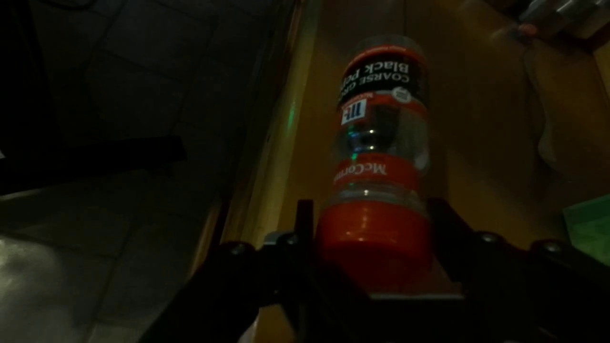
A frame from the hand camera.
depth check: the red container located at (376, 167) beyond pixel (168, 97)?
no
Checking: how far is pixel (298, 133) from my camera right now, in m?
0.219
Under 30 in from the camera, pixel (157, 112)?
no
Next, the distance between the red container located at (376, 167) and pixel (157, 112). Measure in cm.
108.9
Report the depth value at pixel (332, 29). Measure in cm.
27.6
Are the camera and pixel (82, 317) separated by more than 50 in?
no
